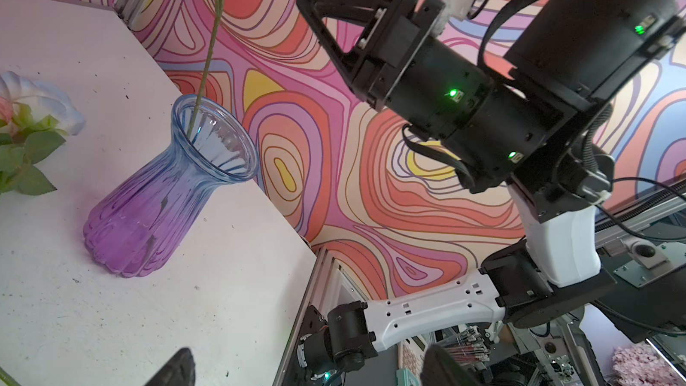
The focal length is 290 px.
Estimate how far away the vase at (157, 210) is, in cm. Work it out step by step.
Actual size ≈ 22.6 cm
Opposite edges: (111, 271), (232, 116)
Size in pixels = √((232 − 111)² + (271 − 116)²) = 197 px
Distance = focal length × actual size ÷ size in pixels = 290 × 22.6 ÷ 197 = 33.3 cm
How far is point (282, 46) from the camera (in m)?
0.636
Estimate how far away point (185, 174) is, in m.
0.284
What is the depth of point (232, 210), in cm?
59.0
